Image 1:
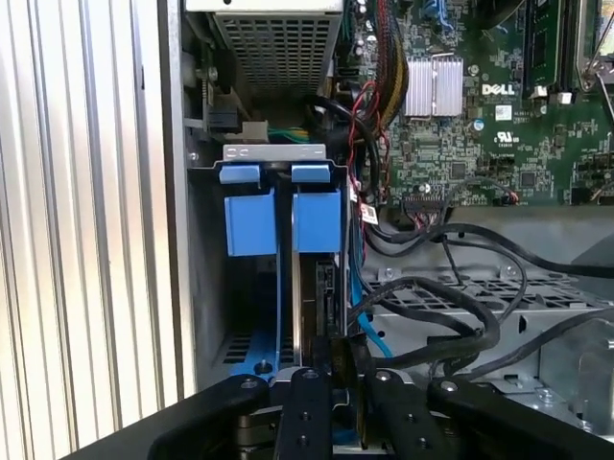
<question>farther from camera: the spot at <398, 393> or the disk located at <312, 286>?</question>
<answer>the disk located at <312, 286></answer>
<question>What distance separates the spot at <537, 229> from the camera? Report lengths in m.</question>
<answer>around 0.325 m</answer>
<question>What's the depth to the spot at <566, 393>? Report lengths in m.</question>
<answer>around 0.212 m</answer>
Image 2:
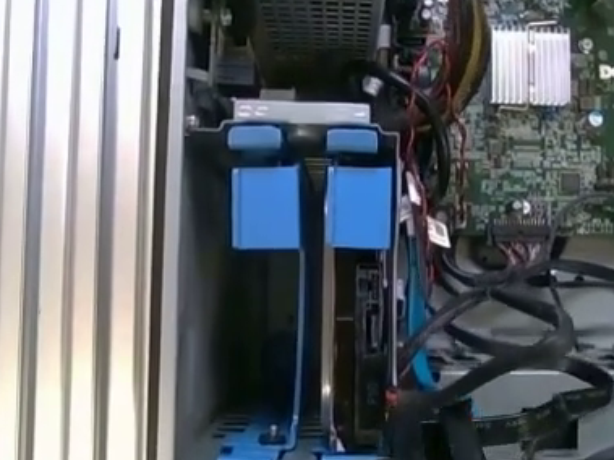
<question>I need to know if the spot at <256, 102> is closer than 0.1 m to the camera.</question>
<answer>no</answer>
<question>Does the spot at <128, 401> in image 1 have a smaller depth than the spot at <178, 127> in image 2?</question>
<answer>no</answer>
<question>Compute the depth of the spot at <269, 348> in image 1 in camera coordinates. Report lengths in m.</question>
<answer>around 0.231 m</answer>
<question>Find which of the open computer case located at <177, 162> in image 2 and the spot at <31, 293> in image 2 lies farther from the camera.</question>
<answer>the spot at <31, 293> in image 2</answer>
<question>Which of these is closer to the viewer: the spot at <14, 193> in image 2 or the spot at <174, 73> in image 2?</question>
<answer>the spot at <174, 73> in image 2</answer>
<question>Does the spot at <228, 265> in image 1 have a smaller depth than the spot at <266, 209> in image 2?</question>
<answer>no</answer>
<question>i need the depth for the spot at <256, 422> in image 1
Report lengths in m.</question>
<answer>around 0.096 m</answer>
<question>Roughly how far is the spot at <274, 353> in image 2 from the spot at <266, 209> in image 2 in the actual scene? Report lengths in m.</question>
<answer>around 0.153 m</answer>
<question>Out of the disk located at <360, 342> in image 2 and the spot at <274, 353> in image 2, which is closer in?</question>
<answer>the disk located at <360, 342> in image 2</answer>
